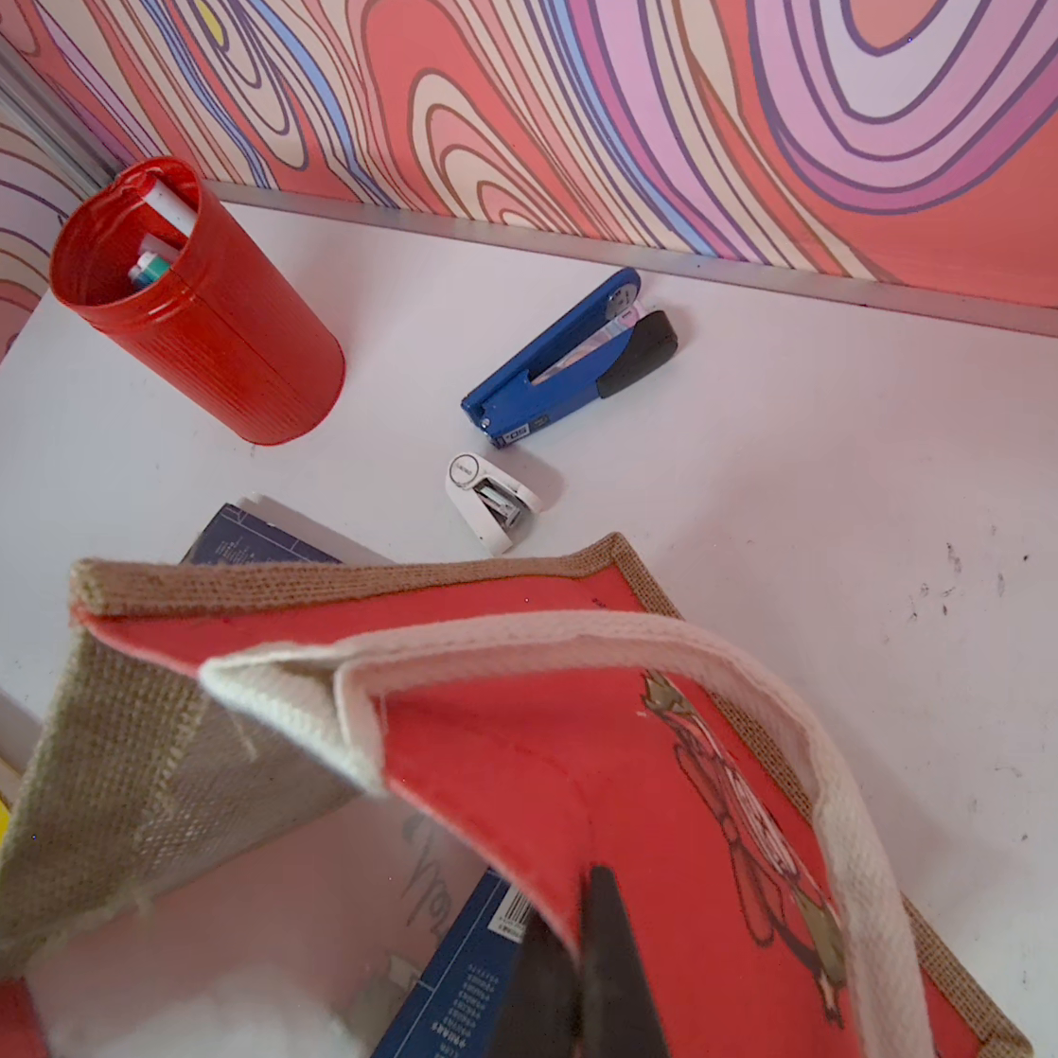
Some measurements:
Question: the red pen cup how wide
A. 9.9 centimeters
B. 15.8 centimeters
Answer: A

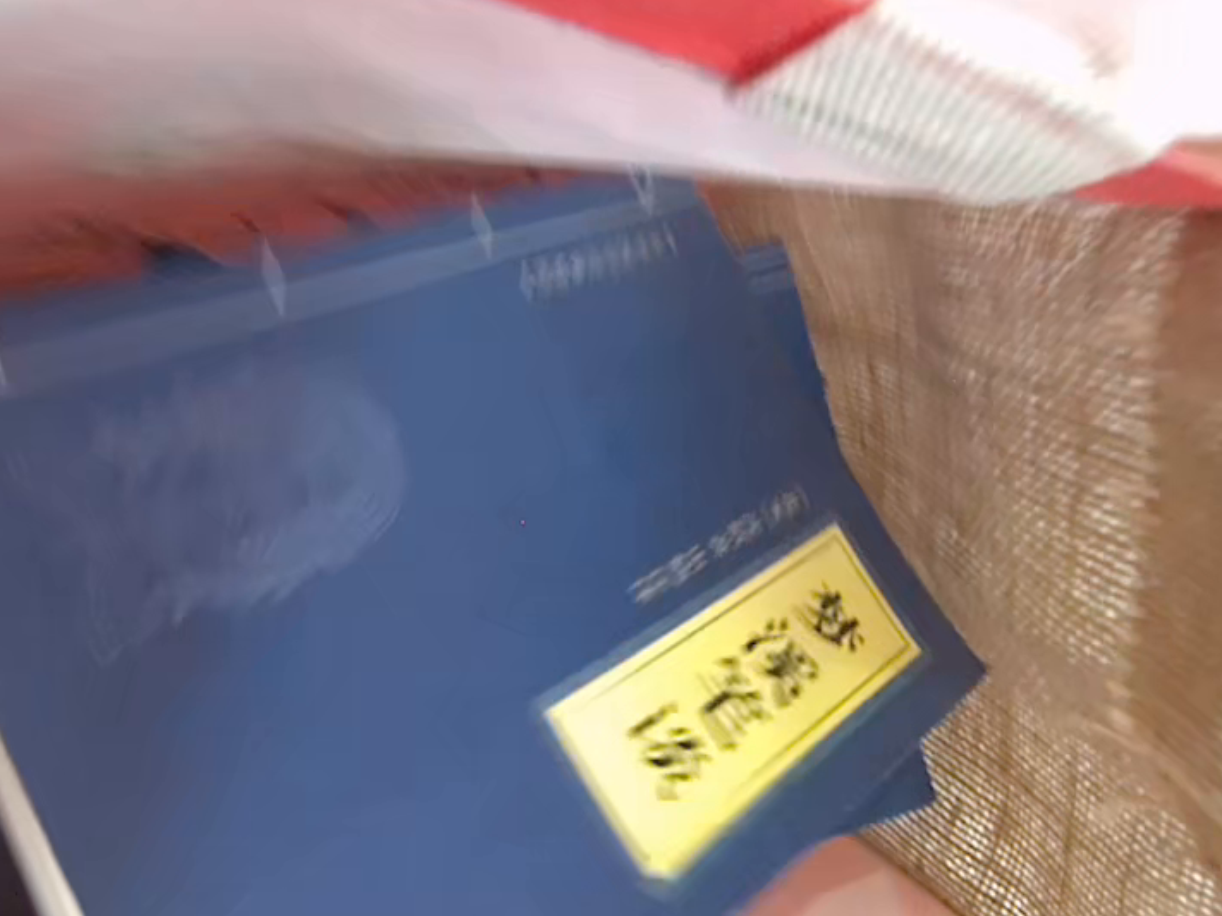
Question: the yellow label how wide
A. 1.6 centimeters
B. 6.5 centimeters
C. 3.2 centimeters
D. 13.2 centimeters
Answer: C

